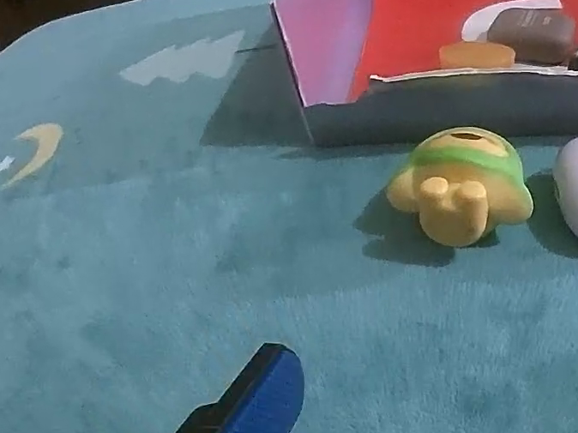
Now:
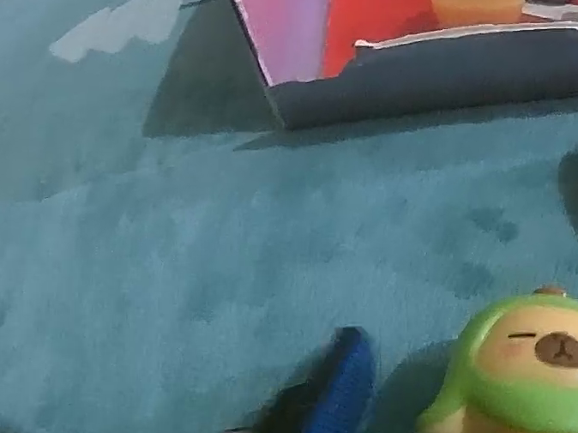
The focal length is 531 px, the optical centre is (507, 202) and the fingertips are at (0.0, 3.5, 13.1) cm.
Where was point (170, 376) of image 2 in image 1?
[199, 313]
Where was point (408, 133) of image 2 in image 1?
[409, 153]
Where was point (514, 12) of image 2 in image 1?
[503, 67]
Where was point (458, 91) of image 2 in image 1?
[450, 123]
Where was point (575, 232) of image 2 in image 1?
[530, 229]
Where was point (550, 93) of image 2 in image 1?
[527, 131]
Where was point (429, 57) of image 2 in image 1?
[426, 92]
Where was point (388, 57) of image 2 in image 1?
[394, 88]
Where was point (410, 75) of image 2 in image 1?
[412, 107]
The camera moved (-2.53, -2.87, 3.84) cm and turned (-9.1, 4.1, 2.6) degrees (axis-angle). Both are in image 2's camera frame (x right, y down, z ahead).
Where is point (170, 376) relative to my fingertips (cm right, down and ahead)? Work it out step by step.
Same point in image 1: (199, 313)
Lens distortion: too large to triangulate
Estimated depth ≈ 11.1 cm
Right of the camera ≈ -8.7 cm
Down from the camera ≈ 4.5 cm
From the fingertips = (right, down, depth) - fingertips = (-8.7, 4.5, 11.1) - (0.0, 3.5, 13.1) = (-8.7, 1.0, -2.0) cm
Between the fingers? no
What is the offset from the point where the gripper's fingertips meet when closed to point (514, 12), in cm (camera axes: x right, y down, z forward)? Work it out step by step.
Same point in image 1: (503, 67)
Lens distortion: small
With the camera's turn undone = (503, 67) rotated by (9.1, -4.1, -2.6) degrees = (455, -27)
Disparity in x = 455 - 514 = -59 px
Pixels from centre = 455 - 507 = -52 px
Depth = (focal length * move right - pixels from centre * move ahead) / disparity = (531 * (-2.53) - (-52) * 3.84) / (-59) = (-1343.43 - (-199.68)) / (-59) = -1143.75 / (-59) = 19.4 cm
Right of the camera ≈ 0.2 cm
Down from the camera ≈ -7.2 cm
From the fingertips = (right, down, depth) - fingertips = (0.2, -7.2, 19.4) - (0.0, 3.5, 13.1) = (0.2, -10.7, 6.3) cm
Between the fingers? no
